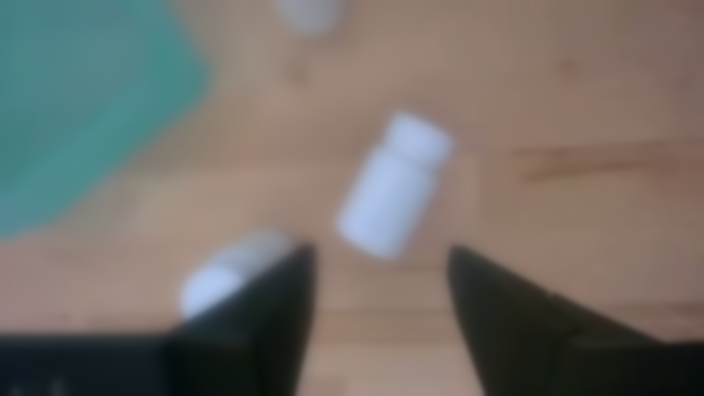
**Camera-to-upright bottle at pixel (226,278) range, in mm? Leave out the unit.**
164

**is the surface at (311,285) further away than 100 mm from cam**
Nope

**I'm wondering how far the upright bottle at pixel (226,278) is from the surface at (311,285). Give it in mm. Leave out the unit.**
92

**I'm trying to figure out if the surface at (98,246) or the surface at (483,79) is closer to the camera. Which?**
surface at (483,79)

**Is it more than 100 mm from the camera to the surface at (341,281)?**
Yep

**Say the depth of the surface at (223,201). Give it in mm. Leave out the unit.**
238

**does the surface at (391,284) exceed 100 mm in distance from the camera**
Yep

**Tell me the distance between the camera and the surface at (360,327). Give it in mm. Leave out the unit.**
228

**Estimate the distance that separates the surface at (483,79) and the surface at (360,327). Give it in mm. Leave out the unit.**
164

